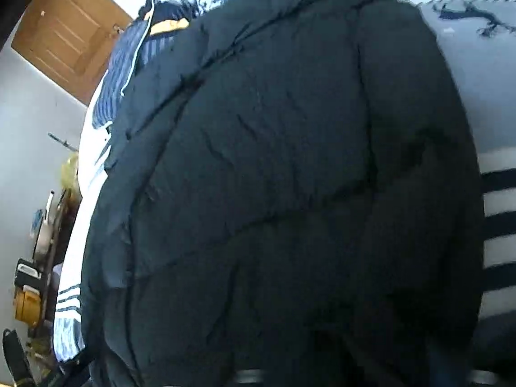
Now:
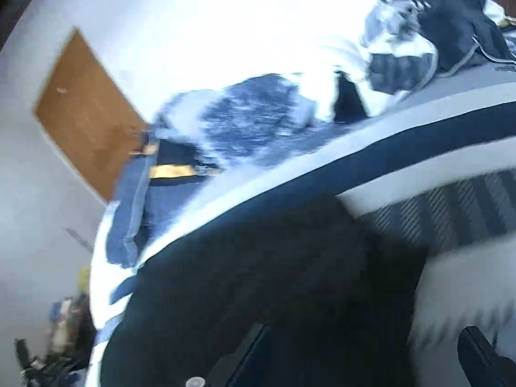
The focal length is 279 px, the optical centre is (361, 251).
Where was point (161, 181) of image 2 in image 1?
[156, 36]
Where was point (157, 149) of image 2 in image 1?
[152, 14]
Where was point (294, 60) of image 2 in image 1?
out of view
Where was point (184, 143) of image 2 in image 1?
[182, 3]
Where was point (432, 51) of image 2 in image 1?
out of view
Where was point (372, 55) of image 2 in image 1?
out of view
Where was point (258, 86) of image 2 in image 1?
out of view
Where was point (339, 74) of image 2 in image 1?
out of view
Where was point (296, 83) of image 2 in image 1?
out of view
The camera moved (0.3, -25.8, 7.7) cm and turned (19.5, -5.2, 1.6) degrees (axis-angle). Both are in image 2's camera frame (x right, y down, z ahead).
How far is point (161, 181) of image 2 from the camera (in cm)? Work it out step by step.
Same point in image 1: (156, 36)
Lens distortion: too large to triangulate
Depth ≈ 71.7 cm
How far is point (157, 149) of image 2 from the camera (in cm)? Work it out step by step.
Same point in image 1: (152, 14)
Lens distortion: too large to triangulate
Depth ≈ 71.3 cm
